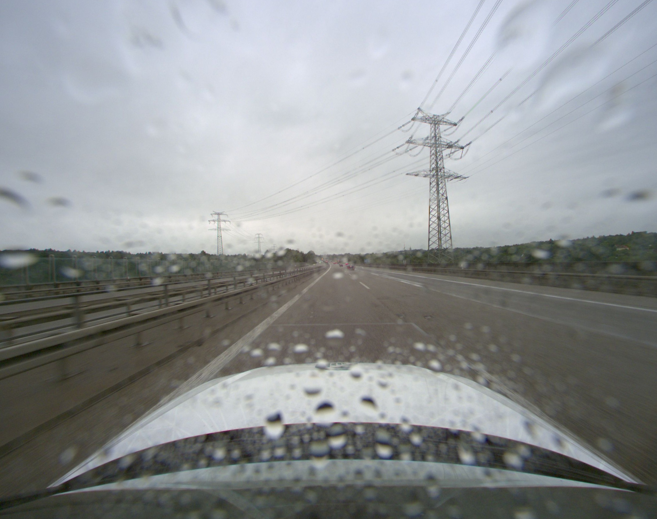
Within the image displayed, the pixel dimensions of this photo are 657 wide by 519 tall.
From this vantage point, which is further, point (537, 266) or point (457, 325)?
point (537, 266)

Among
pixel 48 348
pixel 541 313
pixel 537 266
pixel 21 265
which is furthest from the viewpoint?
pixel 21 265

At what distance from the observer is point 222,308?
9053 millimetres

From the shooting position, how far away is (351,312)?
27.0 feet

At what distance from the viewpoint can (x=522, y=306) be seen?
8.53 meters

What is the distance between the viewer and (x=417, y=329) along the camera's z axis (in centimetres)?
597

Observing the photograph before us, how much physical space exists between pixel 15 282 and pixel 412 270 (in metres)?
47.6

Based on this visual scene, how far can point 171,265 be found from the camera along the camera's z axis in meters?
40.3

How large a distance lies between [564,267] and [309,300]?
59.0ft

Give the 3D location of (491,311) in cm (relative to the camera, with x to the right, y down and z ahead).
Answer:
(505, 159, 798)

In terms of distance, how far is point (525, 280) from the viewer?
1899 centimetres

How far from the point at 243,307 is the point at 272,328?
10.8 ft

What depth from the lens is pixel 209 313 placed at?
24.9ft

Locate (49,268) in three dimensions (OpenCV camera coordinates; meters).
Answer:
(-24.74, 0.77, 23.64)

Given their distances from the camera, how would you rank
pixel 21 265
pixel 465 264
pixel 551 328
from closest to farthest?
pixel 551 328
pixel 21 265
pixel 465 264

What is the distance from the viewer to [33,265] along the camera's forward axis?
22.3 m

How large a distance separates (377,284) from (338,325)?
42.8ft

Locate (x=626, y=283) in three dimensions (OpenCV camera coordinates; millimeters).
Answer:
(15893, 1261, 13618)

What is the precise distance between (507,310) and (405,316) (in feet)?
11.2

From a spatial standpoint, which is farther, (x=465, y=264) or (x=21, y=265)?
(x=465, y=264)

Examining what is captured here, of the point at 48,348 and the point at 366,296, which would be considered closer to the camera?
the point at 48,348

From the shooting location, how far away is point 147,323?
15.4 ft

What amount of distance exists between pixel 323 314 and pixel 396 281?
14.5 metres
